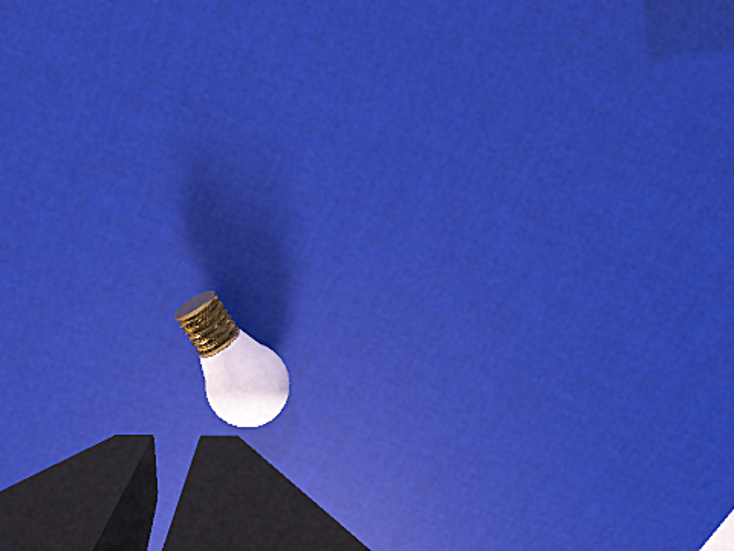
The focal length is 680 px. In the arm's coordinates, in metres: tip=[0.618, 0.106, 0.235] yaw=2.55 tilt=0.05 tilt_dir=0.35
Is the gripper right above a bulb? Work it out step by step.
Bulb: pixel (234, 365)
Going straight down, the gripper lands at: (250, 212)
Error right in the image ≈ -0.004 m
Error up in the image ≈ -0.046 m
Image right, in the arm's axes = (cos(yaw), sin(yaw)) = (cos(2.55), sin(2.55)) = (-0.830, 0.558)
Image up, in the arm's axes = (-sin(yaw), cos(yaw)) = (-0.558, -0.830)
Move = error right * image right + error up * image up = -0.004 * (-0.830, 0.558) + (-0.046) * (-0.558, -0.830) = (0.029, 0.036) m
New position = tip + move = (0.618, 0.106) + (0.029, 0.036) = (0.647, 0.142) m
Distance to move = sqrt(0.029^2 + 0.036^2) = 0.046 m
Lined up (within 0.02 m)? 0.046 >= 0.02, so no
